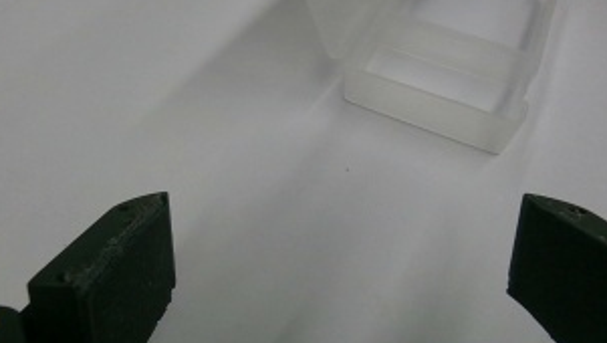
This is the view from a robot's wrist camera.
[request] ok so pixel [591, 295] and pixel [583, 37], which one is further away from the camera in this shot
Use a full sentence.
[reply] Comparing pixel [583, 37] and pixel [591, 295], the more distant object is pixel [583, 37].
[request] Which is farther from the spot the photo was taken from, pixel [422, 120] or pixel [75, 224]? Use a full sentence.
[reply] Of pixel [422, 120] and pixel [75, 224], the more remote from the camera is pixel [422, 120].
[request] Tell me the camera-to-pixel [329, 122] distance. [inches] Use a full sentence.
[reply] The camera sees pixel [329, 122] at a depth of 7.4 inches.
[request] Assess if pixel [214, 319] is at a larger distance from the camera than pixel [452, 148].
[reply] No.
